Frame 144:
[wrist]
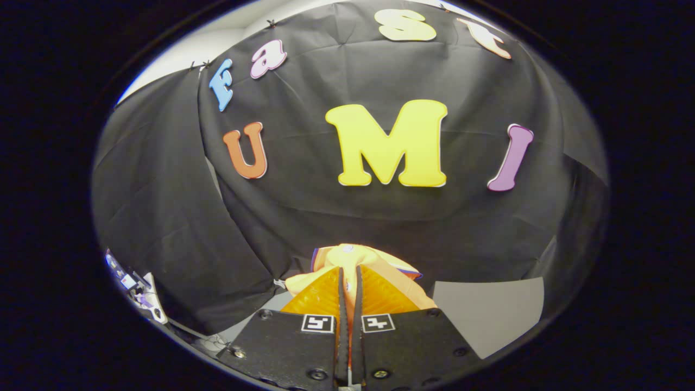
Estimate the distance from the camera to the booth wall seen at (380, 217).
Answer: 0.677 m.
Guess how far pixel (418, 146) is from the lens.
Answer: 0.480 m.
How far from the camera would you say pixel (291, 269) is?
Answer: 1.252 m.
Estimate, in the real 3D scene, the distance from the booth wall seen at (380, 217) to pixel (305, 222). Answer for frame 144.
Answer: 0.390 m.
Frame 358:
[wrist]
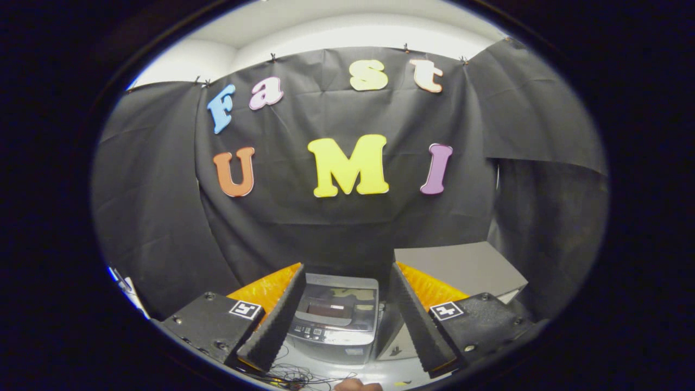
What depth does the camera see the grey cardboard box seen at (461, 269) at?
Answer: 0.393 m.
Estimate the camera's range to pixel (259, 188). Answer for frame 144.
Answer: 0.811 m.
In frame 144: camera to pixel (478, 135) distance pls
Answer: 0.398 m.
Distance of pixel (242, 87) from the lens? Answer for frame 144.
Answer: 0.483 m.
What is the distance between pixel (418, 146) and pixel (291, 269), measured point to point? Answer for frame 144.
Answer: 1.340 m.
